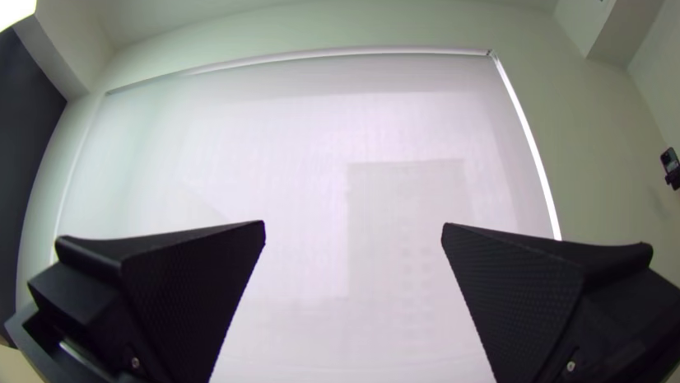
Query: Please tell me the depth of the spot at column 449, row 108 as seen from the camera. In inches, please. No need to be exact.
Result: Depth: 32 inches.
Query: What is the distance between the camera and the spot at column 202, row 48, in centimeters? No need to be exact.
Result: 108 centimeters or so.
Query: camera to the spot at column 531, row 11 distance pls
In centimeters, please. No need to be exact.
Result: Somewhere near 103 centimeters.
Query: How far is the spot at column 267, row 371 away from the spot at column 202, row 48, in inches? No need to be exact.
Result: They're about 51 inches apart.
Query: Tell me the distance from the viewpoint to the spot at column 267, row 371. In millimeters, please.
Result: About 565 millimeters.
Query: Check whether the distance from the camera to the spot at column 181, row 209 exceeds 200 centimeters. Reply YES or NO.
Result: NO
